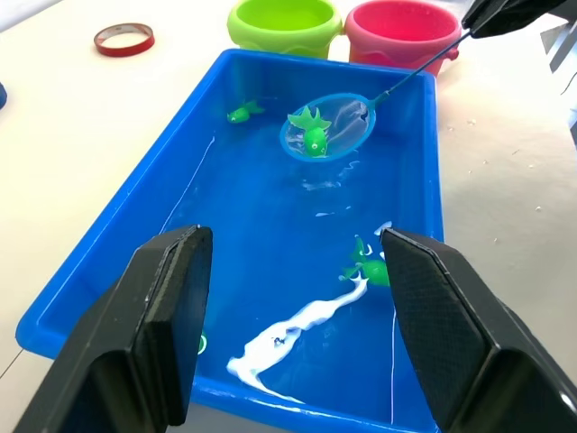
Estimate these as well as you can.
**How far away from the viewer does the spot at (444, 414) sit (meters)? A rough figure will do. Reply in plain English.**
The spot at (444, 414) is at a depth of 0.07 meters.

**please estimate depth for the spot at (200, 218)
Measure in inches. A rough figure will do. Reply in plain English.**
The distance between the lens and the spot at (200, 218) is 11 inches.

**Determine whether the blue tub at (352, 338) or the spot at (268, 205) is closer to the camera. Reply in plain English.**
For the blue tub at (352, 338) versus the spot at (268, 205), closer to the camera is the blue tub at (352, 338).

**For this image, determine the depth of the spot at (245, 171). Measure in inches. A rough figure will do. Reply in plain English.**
Looking through the camera, the spot at (245, 171) is about 12 inches away.

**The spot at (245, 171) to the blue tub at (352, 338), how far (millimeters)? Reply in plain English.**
The spot at (245, 171) and the blue tub at (352, 338) are 163 millimeters apart.

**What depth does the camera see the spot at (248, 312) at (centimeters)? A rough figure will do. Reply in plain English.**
The spot at (248, 312) sits 22 centimeters from the camera.

